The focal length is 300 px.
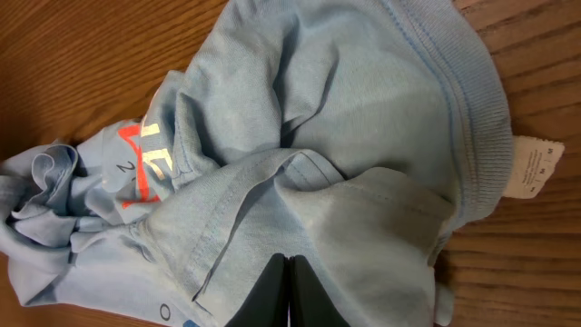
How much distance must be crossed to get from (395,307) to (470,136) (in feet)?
0.272

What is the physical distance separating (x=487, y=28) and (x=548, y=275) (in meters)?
0.117

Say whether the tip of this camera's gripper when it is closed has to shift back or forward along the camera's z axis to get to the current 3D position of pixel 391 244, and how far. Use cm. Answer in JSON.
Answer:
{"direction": "forward", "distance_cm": 3.0}

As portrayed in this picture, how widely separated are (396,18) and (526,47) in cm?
5.5

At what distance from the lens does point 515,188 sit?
0.431 ft

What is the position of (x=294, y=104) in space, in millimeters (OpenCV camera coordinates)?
(4, -31, 159)

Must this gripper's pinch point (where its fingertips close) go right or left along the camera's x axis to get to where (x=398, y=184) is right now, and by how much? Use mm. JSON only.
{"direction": "right", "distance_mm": 46}

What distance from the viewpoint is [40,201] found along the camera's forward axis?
0.270 m

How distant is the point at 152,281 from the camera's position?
0.850ft

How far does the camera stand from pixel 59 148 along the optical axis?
0.256 meters

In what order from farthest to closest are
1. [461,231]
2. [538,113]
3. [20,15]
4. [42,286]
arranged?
[42,286]
[20,15]
[461,231]
[538,113]

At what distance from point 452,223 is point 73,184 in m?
0.297

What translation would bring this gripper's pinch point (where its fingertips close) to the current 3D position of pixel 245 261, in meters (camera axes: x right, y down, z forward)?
(-0.022, 0.018, 0.061)

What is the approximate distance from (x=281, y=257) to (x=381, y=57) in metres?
0.111

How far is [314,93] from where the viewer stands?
0.509 feet

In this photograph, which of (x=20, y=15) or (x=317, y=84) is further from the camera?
(x=20, y=15)

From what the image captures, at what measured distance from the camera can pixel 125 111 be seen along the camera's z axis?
23.5 centimetres

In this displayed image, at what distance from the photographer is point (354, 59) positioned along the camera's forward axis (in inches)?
5.98

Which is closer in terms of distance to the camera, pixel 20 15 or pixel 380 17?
pixel 380 17

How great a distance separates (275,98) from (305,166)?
0.039m

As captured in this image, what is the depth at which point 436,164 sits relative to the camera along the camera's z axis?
0.144m

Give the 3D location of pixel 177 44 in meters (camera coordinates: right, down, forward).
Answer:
(-0.075, -0.079, 0.198)

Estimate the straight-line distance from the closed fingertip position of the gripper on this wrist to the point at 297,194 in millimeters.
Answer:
53

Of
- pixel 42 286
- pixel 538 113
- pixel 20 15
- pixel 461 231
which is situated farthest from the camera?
pixel 42 286

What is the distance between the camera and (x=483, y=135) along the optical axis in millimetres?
122

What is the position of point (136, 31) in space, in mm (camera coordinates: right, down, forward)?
(-109, -94, 211)
